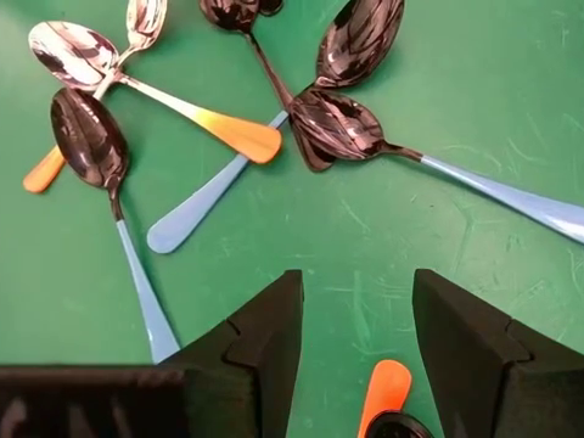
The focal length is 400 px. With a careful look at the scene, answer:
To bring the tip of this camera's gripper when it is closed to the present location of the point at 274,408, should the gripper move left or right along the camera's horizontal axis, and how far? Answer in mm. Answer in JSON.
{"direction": "left", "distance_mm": 21}

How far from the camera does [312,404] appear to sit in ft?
0.62

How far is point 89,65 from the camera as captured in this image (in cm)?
27.2

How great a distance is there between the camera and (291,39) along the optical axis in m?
0.26

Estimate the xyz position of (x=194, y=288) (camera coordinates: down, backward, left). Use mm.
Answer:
(39, -224, 54)

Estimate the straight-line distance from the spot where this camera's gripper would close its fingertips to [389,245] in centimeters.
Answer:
9.9

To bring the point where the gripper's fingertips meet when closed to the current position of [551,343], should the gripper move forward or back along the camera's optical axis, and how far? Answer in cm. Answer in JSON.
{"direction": "back", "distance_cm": 4.4}

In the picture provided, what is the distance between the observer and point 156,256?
0.774 ft

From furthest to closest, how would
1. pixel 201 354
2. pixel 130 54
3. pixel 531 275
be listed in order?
1. pixel 130 54
2. pixel 531 275
3. pixel 201 354

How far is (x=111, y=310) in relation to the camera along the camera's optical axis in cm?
23.4

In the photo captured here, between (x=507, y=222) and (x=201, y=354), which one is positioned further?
(x=507, y=222)

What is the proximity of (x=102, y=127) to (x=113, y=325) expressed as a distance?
11.7 centimetres

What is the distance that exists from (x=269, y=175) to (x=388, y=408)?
0.14m

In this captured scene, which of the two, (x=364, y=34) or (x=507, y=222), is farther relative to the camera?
(x=364, y=34)

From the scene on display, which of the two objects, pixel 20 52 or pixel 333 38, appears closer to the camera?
pixel 333 38

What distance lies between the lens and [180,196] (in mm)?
243

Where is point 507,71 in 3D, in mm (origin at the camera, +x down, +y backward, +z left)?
(-82, -210, -119)

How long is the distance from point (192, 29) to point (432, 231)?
8.39 inches

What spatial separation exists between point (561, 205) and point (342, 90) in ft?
0.43

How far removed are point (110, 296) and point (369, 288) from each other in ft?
0.49

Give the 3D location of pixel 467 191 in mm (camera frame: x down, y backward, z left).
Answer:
(-14, -198, -90)

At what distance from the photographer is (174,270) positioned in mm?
230

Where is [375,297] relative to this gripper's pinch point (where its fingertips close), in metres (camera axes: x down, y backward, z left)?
(0.020, -0.088, -0.024)

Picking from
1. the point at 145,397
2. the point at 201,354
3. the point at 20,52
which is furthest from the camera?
the point at 20,52

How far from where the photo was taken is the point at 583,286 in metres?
0.17

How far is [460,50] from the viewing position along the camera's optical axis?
0.727ft

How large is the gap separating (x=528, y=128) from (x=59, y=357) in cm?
28.9
